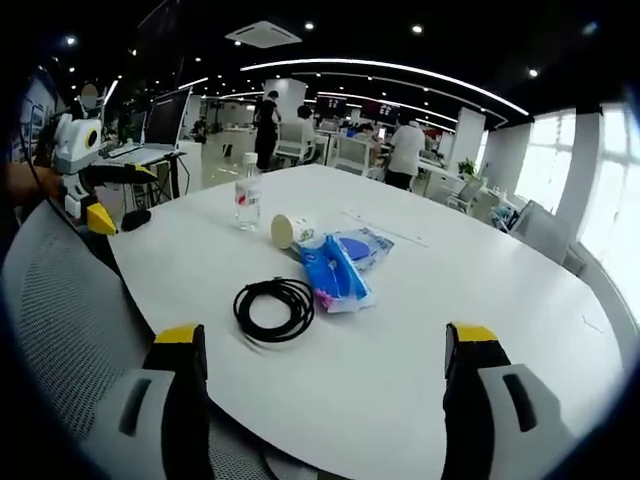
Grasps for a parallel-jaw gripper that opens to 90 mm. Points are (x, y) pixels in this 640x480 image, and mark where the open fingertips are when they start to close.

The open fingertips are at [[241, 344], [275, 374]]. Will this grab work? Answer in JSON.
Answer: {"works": false, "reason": "misses"}

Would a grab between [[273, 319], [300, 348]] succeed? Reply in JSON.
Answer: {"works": true}

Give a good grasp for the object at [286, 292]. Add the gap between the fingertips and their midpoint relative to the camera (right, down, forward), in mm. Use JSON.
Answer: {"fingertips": [[227, 306], [259, 308]], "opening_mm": 49, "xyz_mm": [-118, 105, 280]}

